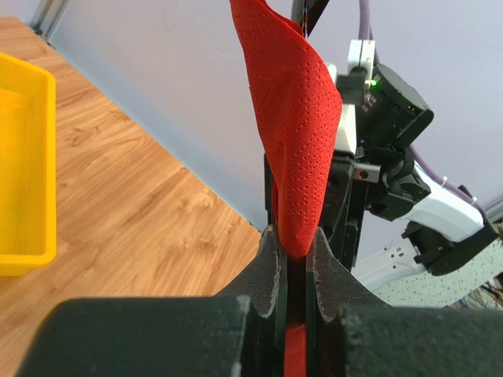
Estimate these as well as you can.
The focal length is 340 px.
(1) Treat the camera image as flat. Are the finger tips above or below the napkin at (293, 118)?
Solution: below
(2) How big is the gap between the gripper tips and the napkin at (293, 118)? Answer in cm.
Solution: 6.0 centimetres
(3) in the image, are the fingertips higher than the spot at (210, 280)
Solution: yes
